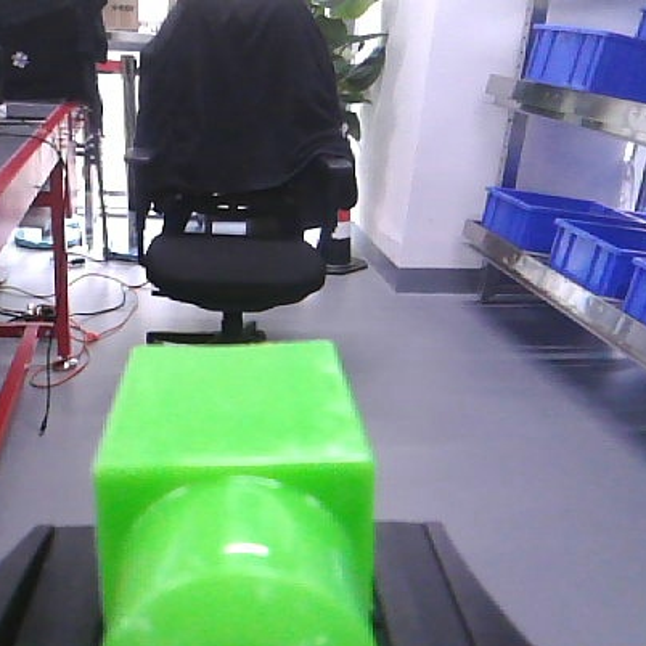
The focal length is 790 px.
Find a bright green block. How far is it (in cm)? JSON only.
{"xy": [233, 470], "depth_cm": 8.8}
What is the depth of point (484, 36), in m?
2.813
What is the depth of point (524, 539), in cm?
177.8
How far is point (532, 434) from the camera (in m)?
2.198
